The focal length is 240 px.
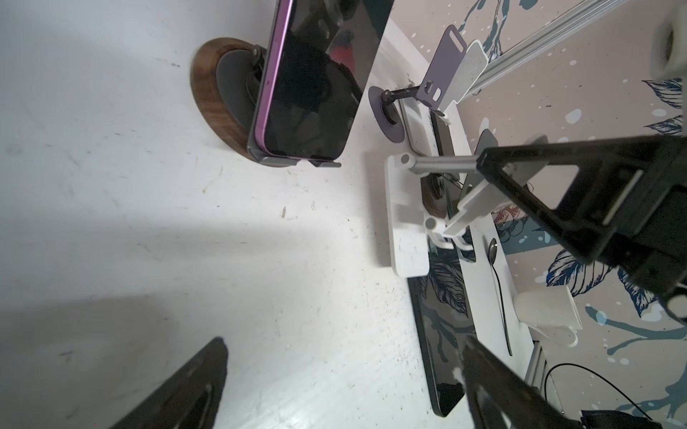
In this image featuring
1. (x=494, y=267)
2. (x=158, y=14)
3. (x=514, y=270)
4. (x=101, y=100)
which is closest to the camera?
(x=101, y=100)

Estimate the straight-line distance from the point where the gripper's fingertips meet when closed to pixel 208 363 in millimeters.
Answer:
47

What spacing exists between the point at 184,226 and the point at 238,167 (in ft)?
0.159

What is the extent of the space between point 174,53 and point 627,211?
0.263 m

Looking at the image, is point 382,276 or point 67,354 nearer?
point 67,354

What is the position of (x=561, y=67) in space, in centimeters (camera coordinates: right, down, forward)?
(58.2, -35.3, 63.8)

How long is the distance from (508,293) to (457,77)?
467 millimetres

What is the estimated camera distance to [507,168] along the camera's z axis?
166mm

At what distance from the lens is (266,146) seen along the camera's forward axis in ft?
0.434

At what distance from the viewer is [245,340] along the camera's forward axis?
0.423 ft

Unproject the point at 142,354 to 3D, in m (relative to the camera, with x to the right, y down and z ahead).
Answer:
(-0.082, 0.056, 0.099)

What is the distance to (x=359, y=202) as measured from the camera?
23.9 cm

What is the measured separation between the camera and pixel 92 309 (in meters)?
0.093

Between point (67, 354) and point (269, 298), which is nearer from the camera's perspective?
point (67, 354)

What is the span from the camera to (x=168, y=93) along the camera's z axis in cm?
13.7

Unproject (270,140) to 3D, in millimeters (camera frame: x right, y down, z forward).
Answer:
(-39, -36, 132)

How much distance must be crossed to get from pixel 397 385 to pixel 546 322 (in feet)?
1.624

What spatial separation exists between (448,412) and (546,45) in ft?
2.838

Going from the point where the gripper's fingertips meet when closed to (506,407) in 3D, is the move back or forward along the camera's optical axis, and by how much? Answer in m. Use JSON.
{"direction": "back", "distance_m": 0.027}

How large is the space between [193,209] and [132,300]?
4.6cm

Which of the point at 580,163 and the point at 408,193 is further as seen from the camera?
the point at 408,193

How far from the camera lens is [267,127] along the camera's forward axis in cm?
12.8

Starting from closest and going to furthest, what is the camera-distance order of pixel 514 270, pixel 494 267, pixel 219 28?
pixel 219 28 → pixel 494 267 → pixel 514 270

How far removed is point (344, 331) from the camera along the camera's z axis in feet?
0.587

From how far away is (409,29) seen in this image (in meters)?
0.588

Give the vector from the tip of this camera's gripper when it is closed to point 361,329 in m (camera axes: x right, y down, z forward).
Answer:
(0.015, 0.038, 0.096)

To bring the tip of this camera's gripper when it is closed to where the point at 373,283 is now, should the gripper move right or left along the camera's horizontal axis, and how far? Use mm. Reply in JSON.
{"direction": "right", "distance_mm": 29}
